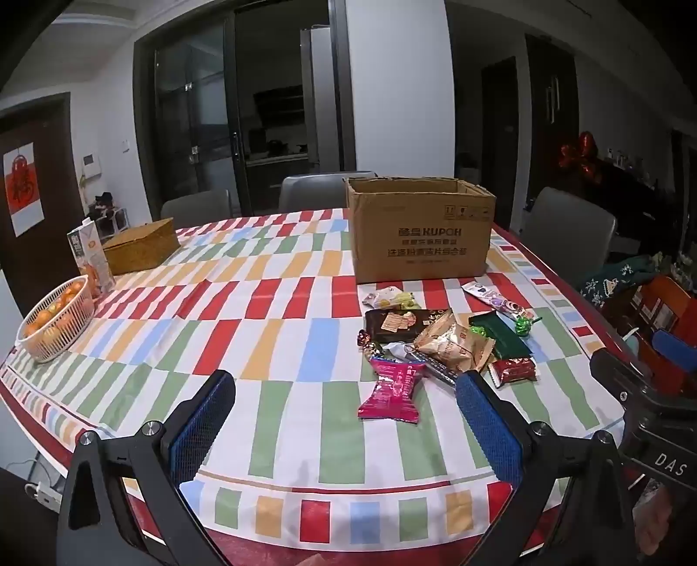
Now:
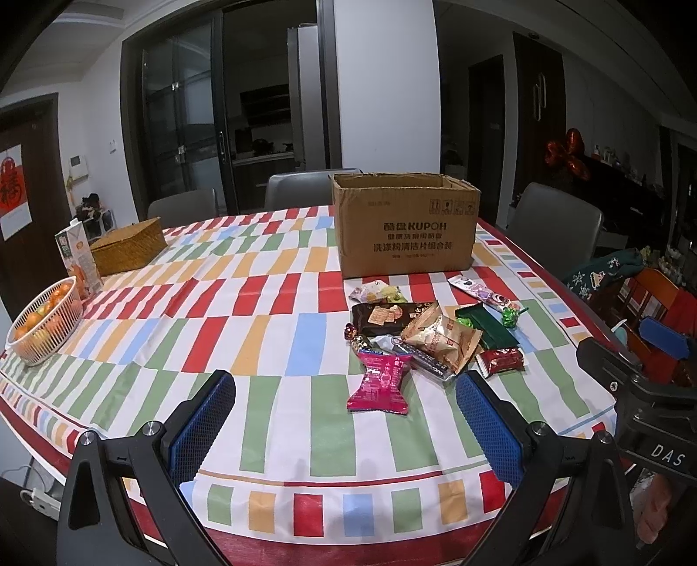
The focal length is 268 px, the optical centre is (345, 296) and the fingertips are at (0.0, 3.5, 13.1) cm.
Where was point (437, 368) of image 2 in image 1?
[449, 377]
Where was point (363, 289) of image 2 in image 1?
[377, 295]
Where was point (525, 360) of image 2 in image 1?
[537, 370]
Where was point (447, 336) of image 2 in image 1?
[460, 345]
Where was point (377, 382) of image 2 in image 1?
[389, 390]
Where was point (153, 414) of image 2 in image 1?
[162, 416]
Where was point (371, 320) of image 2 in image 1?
[384, 327]
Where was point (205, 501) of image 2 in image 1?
[213, 504]
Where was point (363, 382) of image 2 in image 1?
[374, 390]
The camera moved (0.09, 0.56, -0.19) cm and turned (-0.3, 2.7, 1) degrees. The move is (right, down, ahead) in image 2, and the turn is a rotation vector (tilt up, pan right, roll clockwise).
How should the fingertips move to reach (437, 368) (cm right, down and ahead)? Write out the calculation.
Match in image 1: (449, 377)
Lens distortion: small
With the camera's turn undone = (449, 377) rotated by (0.3, -2.7, -1) degrees = (436, 372)
Parallax in y = 372 - 368 = 4 px, too small to triangulate
Estimated depth: about 25.6 cm
Right of the camera: about 9.5 cm
Down from the camera: about 7.4 cm
From the fingertips = (right, down, depth) - fingertips = (9.5, 7.4, 25.6) - (0.0, 3.5, 13.1) = (9.5, 3.9, 12.5) cm
Would the fingertips close on that exact spot? no
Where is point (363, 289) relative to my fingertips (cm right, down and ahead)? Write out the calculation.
Match in image 1: (377, 295)
Lens distortion: small
With the camera's turn undone = (377, 295) rotated by (0.3, -2.7, -1) degrees = (364, 293)
Parallax in y = 293 - 289 = 4 px, too small to triangulate
Estimated depth: about 34.6 cm
Right of the camera = (x - centre x) * depth / focal length = (363 - 345) * 34.6 / 268 = 2.3 cm
Down from the camera = (y - centre y) * depth / focal length = (289 - 296) * 34.6 / 268 = -0.9 cm
From the fingertips = (right, down, depth) - fingertips = (2.3, -0.9, 34.6) - (0.0, 3.5, 13.1) = (2.3, -4.4, 21.5) cm
Would the fingertips close on that exact spot? no
